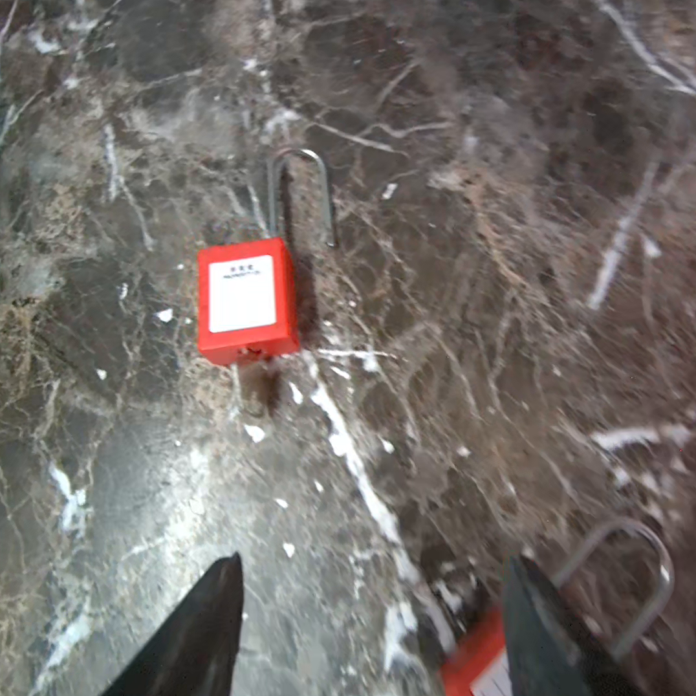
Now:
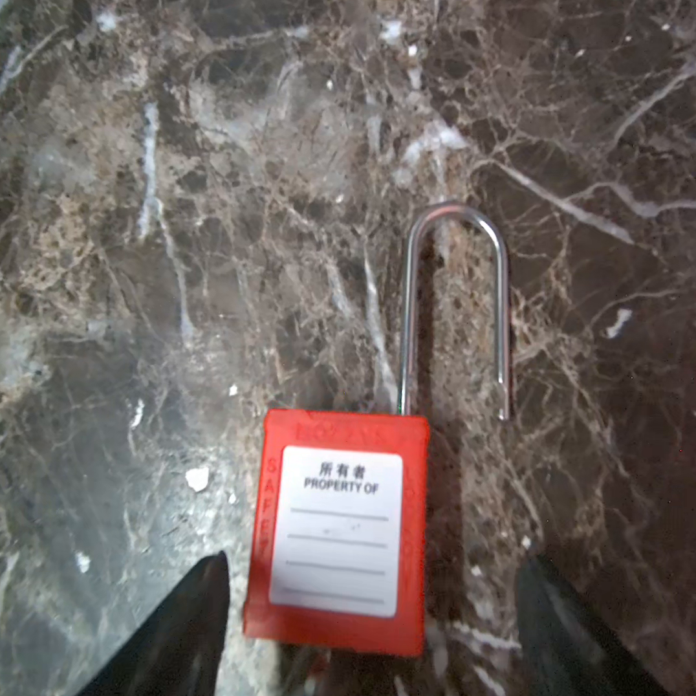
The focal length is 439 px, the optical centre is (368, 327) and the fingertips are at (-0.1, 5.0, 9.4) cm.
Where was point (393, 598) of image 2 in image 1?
[274, 316]
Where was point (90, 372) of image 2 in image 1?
[91, 275]
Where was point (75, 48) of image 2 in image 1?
[52, 101]
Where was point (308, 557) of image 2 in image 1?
[228, 310]
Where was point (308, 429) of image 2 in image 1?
[220, 254]
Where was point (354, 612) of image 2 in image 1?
[254, 326]
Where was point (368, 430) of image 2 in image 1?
[252, 248]
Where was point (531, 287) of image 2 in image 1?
[342, 182]
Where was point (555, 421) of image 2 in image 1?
[361, 244]
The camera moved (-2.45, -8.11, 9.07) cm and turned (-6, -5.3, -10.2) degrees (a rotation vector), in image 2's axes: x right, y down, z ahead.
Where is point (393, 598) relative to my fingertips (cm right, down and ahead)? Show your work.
Same point in image 1: (274, 316)
Lens distortion: small
With the camera's turn undone = (274, 316) rotated by (6, 5.3, 10.2) degrees = (322, 258)
Parallax in y = 258 - 598 = -340 px
Pixels from centre = 258 - 327 = -69 px
Depth = (focal length × move down - pixels from centre × move ahead) / parallax = (439 × (-8.11) - (-69) × 9.07) / (-340) = (-3560.29 - (-625.83)) / (-340) = -2934.46 / (-340) = 8.6 cm
Right of the camera ≈ 0.5 cm
Down from the camera ≈ 5.0 cm
Offset = (right, down, depth) - fingertips = (0.5, 5.0, 8.6) - (-0.1, 5.0, 9.4) = (0.6, 0.0, -0.8) cm
Between the fingers? yes
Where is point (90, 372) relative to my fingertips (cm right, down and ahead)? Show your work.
Same point in image 1: (91, 275)
Lens distortion: small
With the camera's turn undone = (91, 275) rotated by (6, 5.3, 10.2) degrees = (156, 188)
Parallax in y = 188 - 372 = -184 px
Pixels from centre = 188 - 327 = -139 px
Depth = (focal length × move down - pixels from centre × move ahead) / parallax = (439 × (-8.11) - (-139) × 9.07) / (-184) = (-3560.29 - (-1260.73)) / (-184) = -2299.56 / (-184) = 12.5 cm
Right of the camera = (x - centre x) × depth / focal length = (90 - 368) × 12.5 / 439 = -7.9 cm
Down from the camera = (y - centre y) × depth / focal length = (372 - 327) × 12.5 / 439 = 1.3 cm
Offset = (right, down, depth) - fingertips = (-7.9, 1.3, 12.5) - (-0.1, 5.0, 9.4) = (-7.8, -3.7, 3.1) cm
Between the fingers? no
